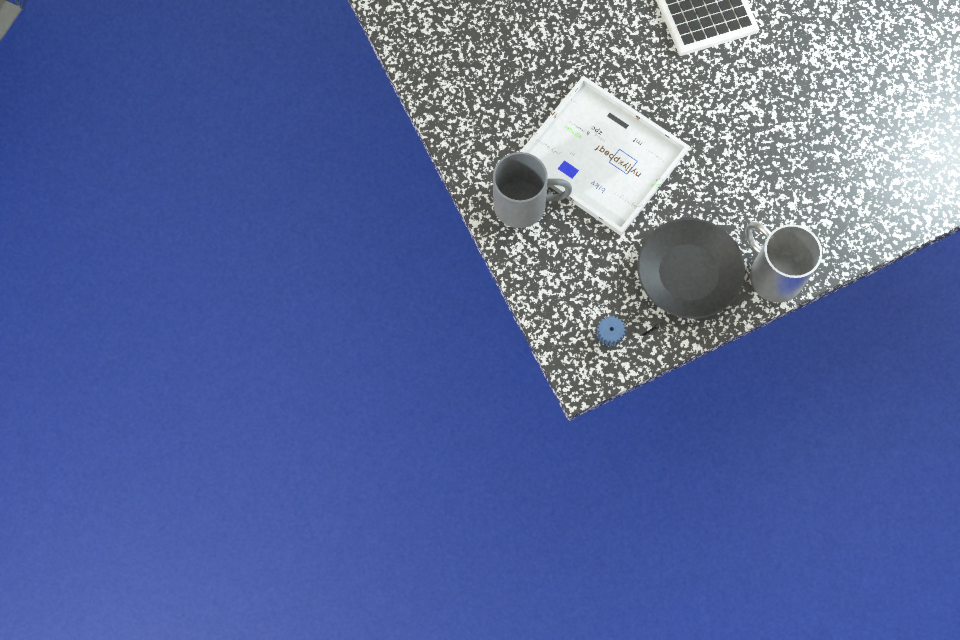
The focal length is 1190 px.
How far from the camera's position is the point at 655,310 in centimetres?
172.4

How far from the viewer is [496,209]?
69.00 inches

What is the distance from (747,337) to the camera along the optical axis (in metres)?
2.651

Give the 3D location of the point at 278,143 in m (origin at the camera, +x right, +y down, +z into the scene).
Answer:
(-0.476, -0.417, 2.820)

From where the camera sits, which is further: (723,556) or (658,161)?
(723,556)

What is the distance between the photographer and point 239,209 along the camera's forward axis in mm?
2770

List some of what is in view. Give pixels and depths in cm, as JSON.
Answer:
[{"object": "mug", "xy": [787, 257], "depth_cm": 174.1}]

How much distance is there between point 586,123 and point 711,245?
269 mm

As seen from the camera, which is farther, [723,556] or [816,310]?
[816,310]

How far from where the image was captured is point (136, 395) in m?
2.638

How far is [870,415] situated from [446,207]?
1051mm

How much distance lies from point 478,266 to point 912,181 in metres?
1.142

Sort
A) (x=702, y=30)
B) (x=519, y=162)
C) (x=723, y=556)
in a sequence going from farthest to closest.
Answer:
1. (x=723, y=556)
2. (x=702, y=30)
3. (x=519, y=162)

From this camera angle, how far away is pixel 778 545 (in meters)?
2.510

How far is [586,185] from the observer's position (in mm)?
1783

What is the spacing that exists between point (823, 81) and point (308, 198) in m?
1.325

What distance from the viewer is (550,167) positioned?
1.793 m

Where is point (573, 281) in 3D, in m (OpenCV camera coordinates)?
(0.136, -0.056, 1.740)
